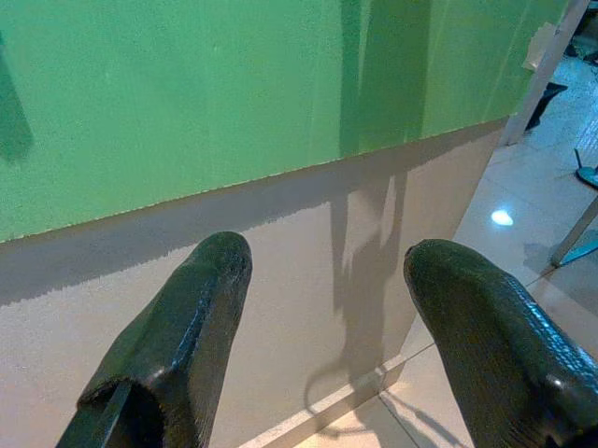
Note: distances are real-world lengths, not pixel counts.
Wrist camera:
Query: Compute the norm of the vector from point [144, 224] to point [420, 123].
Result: 0.260 m
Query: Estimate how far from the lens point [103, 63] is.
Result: 0.196 m
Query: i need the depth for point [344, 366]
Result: 0.680 m
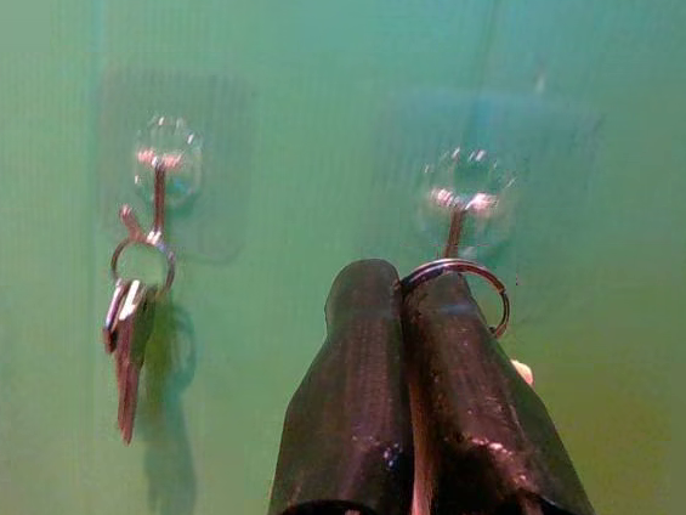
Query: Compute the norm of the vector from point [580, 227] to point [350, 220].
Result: 0.064 m
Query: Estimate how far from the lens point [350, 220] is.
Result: 0.148 m
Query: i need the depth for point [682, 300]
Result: 0.124 m
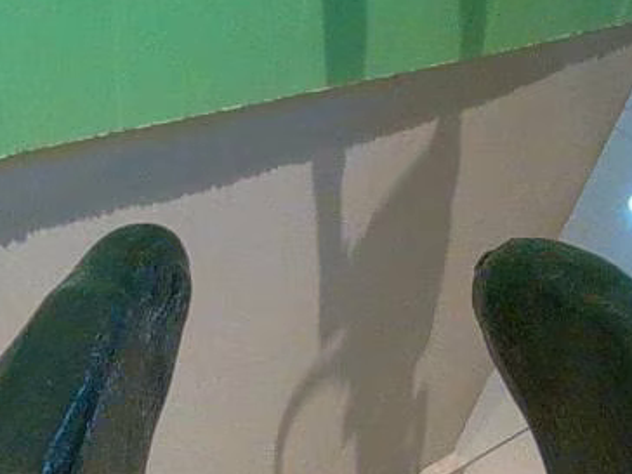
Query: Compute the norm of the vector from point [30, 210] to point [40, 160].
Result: 0.025 m
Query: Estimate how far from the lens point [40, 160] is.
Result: 0.263 m
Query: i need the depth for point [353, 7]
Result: 0.301 m
